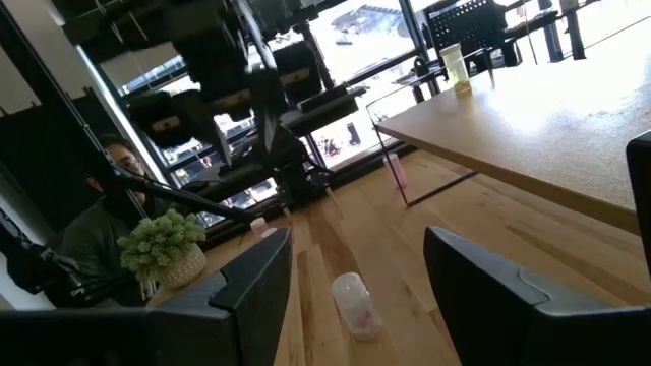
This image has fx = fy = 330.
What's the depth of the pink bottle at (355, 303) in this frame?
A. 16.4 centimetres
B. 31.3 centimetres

B. 31.3 centimetres

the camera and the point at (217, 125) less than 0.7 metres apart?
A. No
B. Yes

B. Yes

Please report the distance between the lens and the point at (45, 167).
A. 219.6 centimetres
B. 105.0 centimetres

A. 219.6 centimetres

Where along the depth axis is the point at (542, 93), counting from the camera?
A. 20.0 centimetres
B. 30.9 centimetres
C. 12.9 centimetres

B. 30.9 centimetres

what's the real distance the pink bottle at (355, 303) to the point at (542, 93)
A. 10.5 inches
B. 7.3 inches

A. 10.5 inches

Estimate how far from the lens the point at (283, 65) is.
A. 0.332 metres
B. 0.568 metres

A. 0.332 metres

